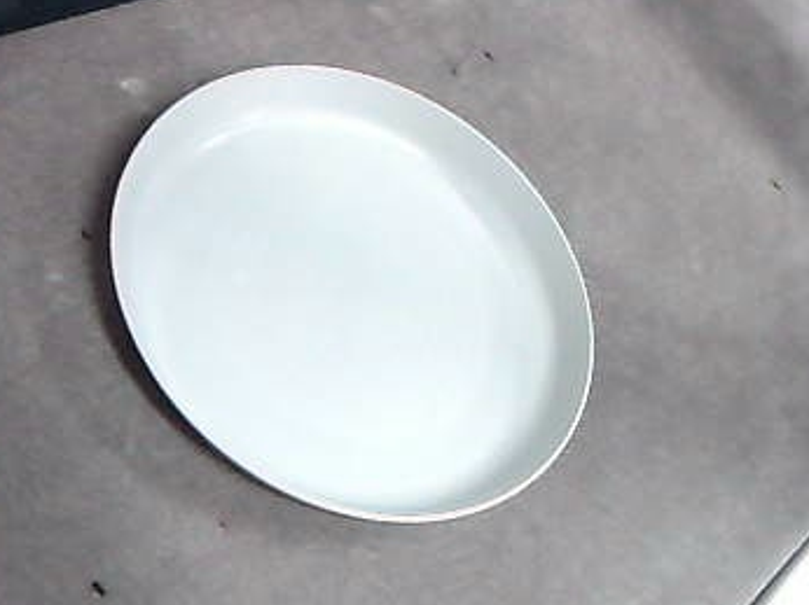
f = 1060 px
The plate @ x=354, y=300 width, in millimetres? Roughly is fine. 188 millimetres.
